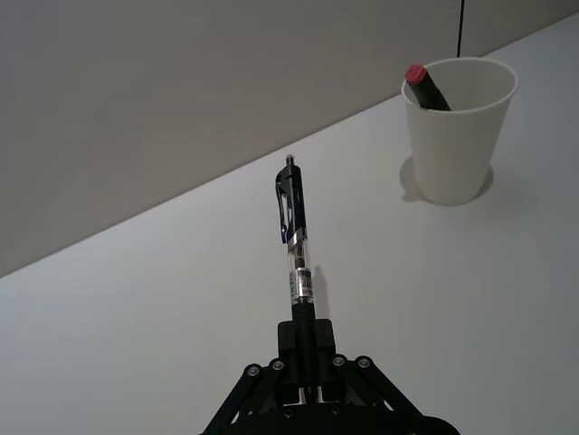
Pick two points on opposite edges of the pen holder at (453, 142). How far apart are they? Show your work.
Actual size ≈ 12.4 cm
Edges: (422, 193), (469, 58)
Size in pixels = sqrt((469 - 422)^2 + (193 - 58)^2) = 143 px
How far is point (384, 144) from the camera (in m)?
0.42
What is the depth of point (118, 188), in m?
0.42
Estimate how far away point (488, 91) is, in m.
0.29
